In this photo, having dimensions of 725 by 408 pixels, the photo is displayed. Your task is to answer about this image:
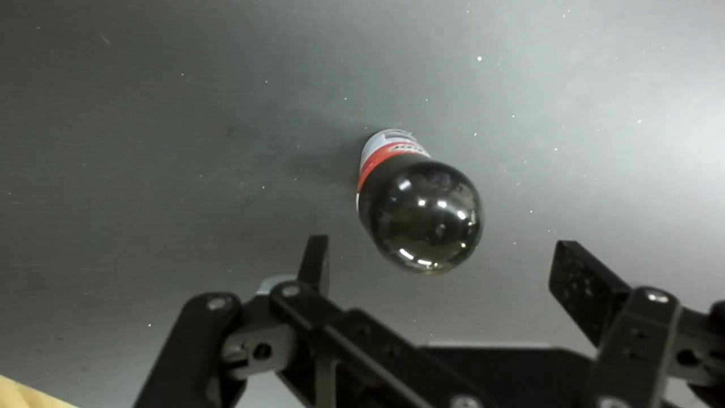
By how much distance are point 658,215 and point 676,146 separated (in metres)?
0.062

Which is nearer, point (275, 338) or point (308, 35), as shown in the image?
point (275, 338)

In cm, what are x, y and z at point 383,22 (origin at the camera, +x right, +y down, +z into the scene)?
(1.4, -14.4, 32.6)

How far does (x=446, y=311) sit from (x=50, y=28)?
0.414m

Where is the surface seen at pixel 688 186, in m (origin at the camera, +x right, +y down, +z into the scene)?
(0.283, -0.017, 0.364)

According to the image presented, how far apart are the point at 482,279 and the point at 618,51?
0.222 meters

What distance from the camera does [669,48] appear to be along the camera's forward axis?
331 mm

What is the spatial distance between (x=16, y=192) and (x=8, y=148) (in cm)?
3.9

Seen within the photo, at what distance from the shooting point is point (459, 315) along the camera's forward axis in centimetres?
40.4

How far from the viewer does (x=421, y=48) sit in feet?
1.087

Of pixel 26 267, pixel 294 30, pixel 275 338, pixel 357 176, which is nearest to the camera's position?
pixel 275 338

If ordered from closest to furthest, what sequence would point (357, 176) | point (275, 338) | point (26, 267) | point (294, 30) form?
point (275, 338) < point (294, 30) < point (357, 176) < point (26, 267)

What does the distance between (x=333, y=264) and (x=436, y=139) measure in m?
0.148

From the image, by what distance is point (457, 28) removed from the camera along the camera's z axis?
0.327 meters

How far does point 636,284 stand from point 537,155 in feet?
0.538

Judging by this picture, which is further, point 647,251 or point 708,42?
point 647,251

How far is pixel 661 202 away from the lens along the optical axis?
368 millimetres

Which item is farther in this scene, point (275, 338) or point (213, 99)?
point (213, 99)

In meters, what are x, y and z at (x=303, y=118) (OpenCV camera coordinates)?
(-0.052, -0.074, 0.348)

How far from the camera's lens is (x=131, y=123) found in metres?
0.350

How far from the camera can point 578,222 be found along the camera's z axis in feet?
1.231

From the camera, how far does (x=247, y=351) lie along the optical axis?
0.111 m

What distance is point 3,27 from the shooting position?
329 millimetres
